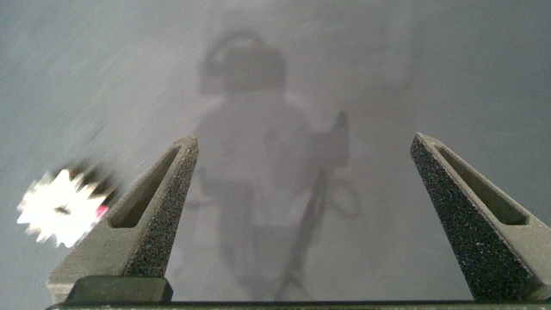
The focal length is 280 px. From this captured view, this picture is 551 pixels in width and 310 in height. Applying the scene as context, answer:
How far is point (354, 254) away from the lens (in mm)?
273

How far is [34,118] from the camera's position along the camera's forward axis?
0.651ft

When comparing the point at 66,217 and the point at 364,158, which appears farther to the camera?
the point at 364,158

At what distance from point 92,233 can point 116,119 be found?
0.16m

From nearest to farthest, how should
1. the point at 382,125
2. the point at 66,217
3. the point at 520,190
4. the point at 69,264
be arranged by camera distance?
1. the point at 69,264
2. the point at 66,217
3. the point at 382,125
4. the point at 520,190

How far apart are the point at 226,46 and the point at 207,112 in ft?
0.17

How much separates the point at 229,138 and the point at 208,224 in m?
0.08

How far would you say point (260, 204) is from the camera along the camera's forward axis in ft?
0.80

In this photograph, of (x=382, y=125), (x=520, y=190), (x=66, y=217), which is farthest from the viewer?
(x=520, y=190)

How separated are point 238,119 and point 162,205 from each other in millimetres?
138

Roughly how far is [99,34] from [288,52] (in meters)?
0.13

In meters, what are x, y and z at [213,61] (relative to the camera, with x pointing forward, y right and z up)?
(0.202, -0.048, 0.068)

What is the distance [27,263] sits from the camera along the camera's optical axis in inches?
9.13

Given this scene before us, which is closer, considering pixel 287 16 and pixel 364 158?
pixel 287 16

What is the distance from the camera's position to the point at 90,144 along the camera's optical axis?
8.21 inches

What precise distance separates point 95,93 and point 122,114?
0.88 inches

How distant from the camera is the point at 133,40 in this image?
19.1 centimetres

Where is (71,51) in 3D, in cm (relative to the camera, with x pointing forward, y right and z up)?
(18.8, -14.1, 7.1)

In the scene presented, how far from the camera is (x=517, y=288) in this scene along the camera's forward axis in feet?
0.23

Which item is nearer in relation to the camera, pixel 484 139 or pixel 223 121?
pixel 223 121

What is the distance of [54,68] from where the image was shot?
0.624ft

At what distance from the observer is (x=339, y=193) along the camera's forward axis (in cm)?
25.0

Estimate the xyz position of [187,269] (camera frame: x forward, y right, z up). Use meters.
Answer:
(0.254, -0.084, -0.105)
